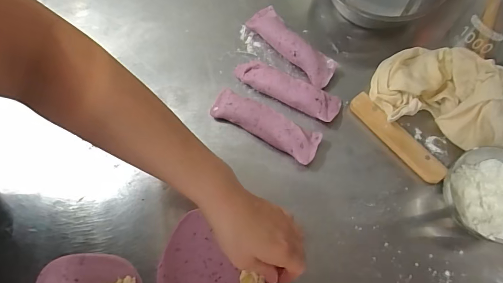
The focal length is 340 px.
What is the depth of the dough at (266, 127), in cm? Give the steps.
Edge pixels: (215, 100), (316, 151)
Actual span: about 15.2 cm
Span in the image = sqrt((316 - 215)^2 + (151 - 100)^2) = 113 px
Depth = focal length * actual span / span in the image = 340 * 15.2 / 113 = 45.7 cm
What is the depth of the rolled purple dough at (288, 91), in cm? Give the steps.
Edge pixels: (236, 66), (338, 113)
Actual span: about 15.5 cm
Span in the image = sqrt((338 - 236)^2 + (113 - 66)^2) = 112 px
Depth = focal length * actual span / span in the image = 340 * 15.5 / 112 = 47.1 cm
